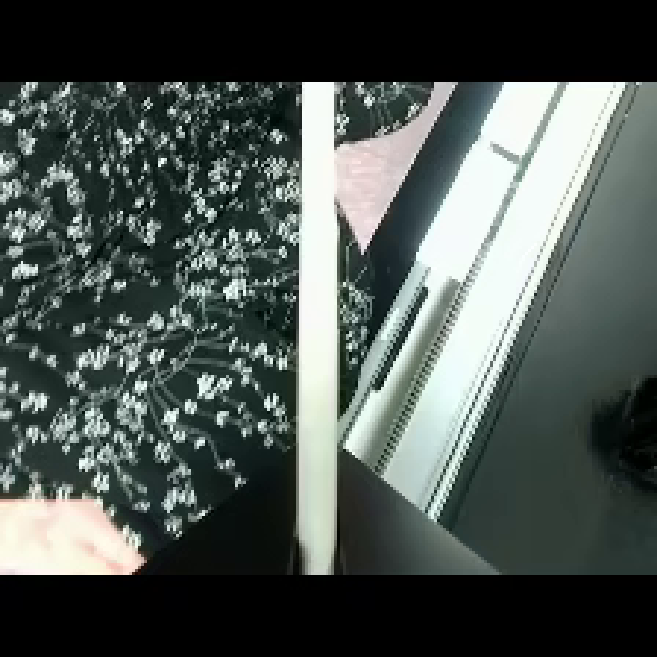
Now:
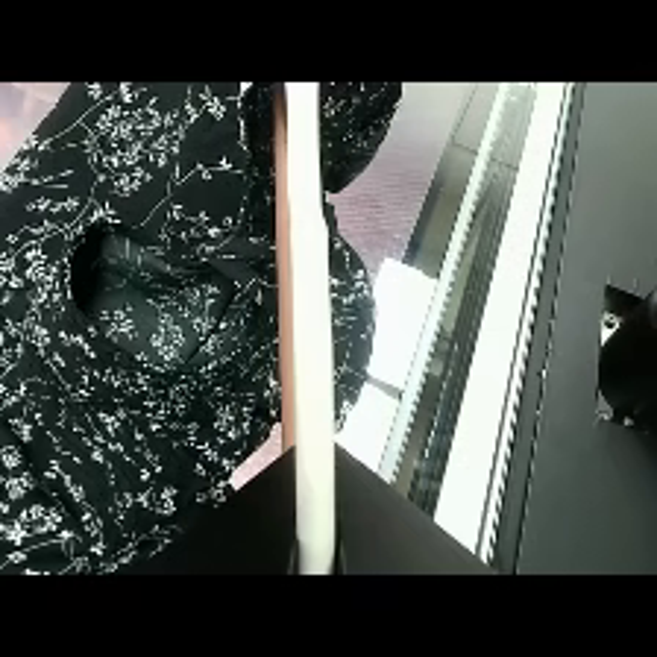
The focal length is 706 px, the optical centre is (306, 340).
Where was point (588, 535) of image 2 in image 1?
[643, 237]
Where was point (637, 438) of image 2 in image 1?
out of view
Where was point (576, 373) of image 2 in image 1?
out of view
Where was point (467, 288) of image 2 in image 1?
out of view
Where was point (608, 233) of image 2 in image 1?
out of view
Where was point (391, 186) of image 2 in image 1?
out of view
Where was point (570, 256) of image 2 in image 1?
out of view
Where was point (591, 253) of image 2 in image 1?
out of view
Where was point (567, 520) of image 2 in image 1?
[626, 223]
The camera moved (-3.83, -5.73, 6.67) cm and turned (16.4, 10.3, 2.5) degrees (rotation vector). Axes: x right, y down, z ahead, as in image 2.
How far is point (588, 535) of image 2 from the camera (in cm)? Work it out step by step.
In image 1: (643, 237)
Lens distortion: small
Without the rotation = (643, 237) rotated by (-16.4, -10.3, -2.5) degrees = (497, 430)
Parallax in y = 430 − 535 = -105 px
Pixels from centre = 430 − 340 = 90 px
Depth = (focal length × move down − pixels from centre × move ahead) ÷ parallax = (706 × (-5.73) − 90 × 6.67) ÷ (-105) = (-4045.38 − 600.3) ÷ (-105) = -4645.68 ÷ (-105) = 44.2 cm
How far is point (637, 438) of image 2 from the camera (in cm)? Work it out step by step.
In image 1: out of view, so can't triangulate
Depth ≈ 50.1 cm
